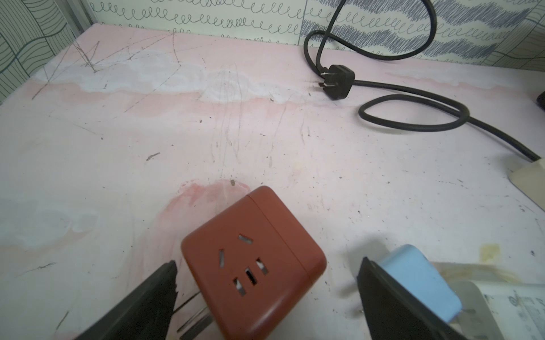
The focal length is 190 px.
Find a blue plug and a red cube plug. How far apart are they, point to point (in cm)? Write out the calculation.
Blue plug: at (418, 282), depth ≈ 12.2 cm
Red cube plug: at (254, 264), depth ≈ 9.0 cm
Offset across the image ≈ 10.7 cm
Depth offset = 12.2 - 9.0 = 3.2 cm
Distance = √(offset across the image² + depth offset²) = √(10.7² + 3.2²) = 11.2 cm
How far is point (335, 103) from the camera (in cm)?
26.4
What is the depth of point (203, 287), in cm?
8.4
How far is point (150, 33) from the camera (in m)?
0.320
